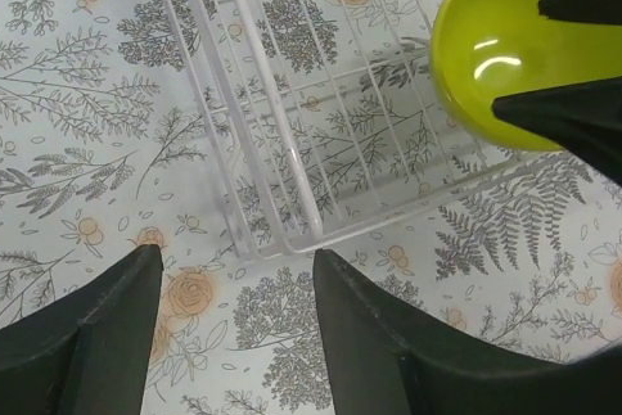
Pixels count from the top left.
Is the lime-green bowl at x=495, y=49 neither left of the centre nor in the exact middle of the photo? Yes.
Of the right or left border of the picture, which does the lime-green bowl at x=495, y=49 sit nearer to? Right.
